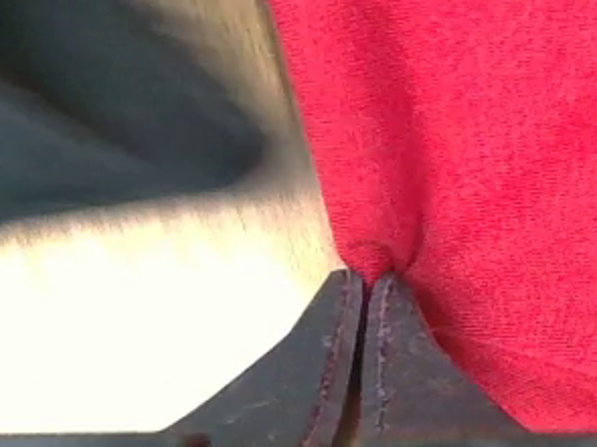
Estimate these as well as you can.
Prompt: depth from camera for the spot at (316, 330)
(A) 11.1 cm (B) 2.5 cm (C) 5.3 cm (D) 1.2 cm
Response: (A)

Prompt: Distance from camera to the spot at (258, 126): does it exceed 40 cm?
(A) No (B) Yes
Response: (A)

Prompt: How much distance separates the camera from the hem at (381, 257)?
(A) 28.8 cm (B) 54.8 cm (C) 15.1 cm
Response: (C)

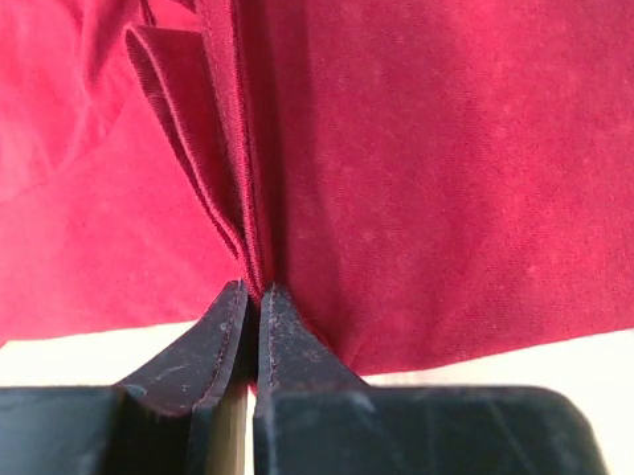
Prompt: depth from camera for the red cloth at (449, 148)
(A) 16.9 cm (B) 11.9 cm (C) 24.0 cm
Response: (A)

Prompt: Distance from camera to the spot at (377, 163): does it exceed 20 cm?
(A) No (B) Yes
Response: (A)

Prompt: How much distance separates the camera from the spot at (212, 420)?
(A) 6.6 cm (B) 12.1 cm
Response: (A)

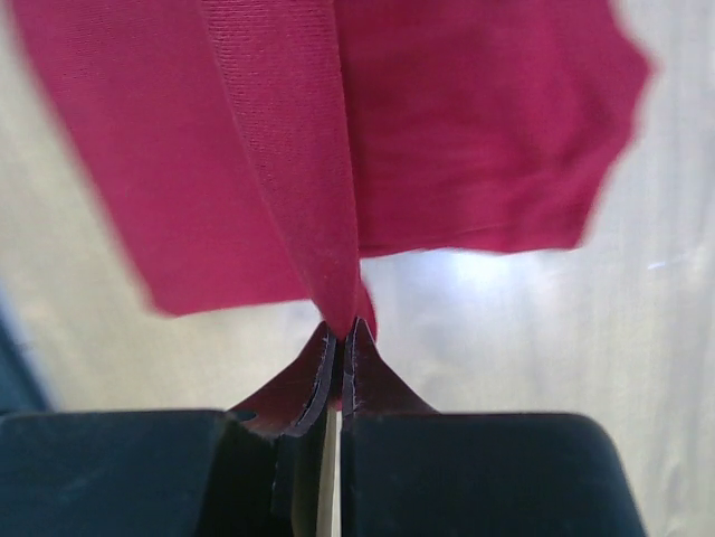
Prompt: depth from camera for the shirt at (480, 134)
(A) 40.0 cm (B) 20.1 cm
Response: (B)

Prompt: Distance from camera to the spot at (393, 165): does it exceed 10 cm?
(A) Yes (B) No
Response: (A)

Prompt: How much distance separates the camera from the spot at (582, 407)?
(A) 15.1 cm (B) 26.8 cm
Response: (B)

